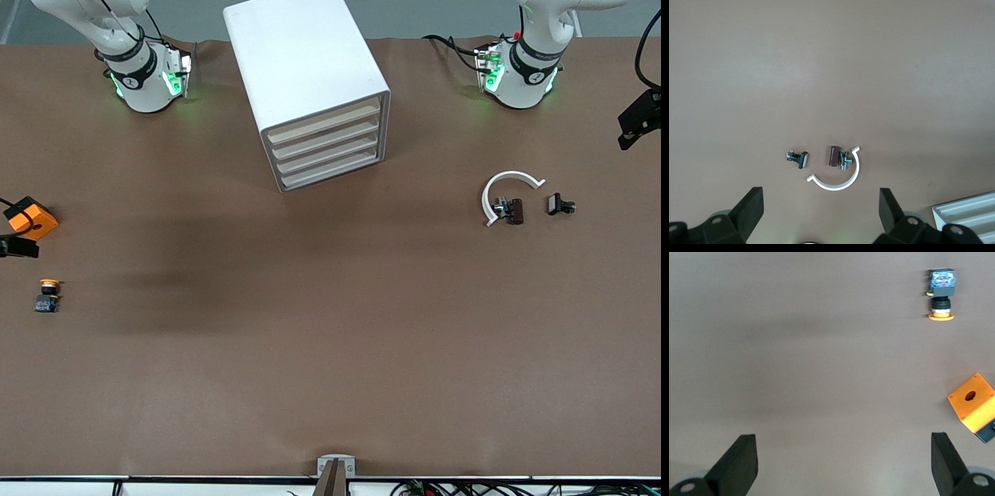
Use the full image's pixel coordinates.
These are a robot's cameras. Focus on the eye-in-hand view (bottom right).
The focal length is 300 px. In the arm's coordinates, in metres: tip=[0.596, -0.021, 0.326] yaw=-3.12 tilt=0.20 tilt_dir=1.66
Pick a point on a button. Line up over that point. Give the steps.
Button: at (942, 294)
Going straight down, the gripper lands at: (852, 303)
Gap right in the image ~ 0.137 m
Gap up in the image ~ 0.018 m
Image right, in the arm's axes = (cos(yaw), sin(yaw)) = (cos(-3.12), sin(-3.12)) = (-1.000, -0.022)
Image up, in the arm's axes = (-sin(yaw), cos(yaw)) = (0.022, -1.000)
Move = gap right * image right + gap up * image up = 0.137 * (-1.000, -0.022) + 0.018 * (0.022, -1.000) = (-0.137, -0.021) m
New position = tip + move = (0.596, -0.021) + (-0.137, -0.021) = (0.459, -0.042) m
Length of the move = sqrt((-0.137)**2 + (-0.021)**2) = 0.139 m
Already lined up (within 0.02 m)? 0.139 >= 0.02, so no
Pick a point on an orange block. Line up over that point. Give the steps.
Orange block: at (977, 402)
Going straight down, the gripper lands at: (852, 303)
Gap right in the image ~ 0.198 m
Gap up in the image ~ -0.150 m
Image right, in the arm's axes = (cos(yaw), sin(yaw)) = (cos(-3.12), sin(-3.12)) = (-1.000, -0.022)
Image up, in the arm's axes = (-sin(yaw), cos(yaw)) = (0.022, -1.000)
Move = gap right * image right + gap up * image up = 0.198 * (-1.000, -0.022) + (-0.150) * (0.022, -1.000) = (-0.201, 0.146) m
New position = tip + move = (0.596, -0.021) + (-0.201, 0.146) = (0.395, 0.125) m
Length of the move = sqrt((-0.201)**2 + 0.146**2) = 0.248 m
Already lined up (within 0.02 m)? 0.248 >= 0.02, so no
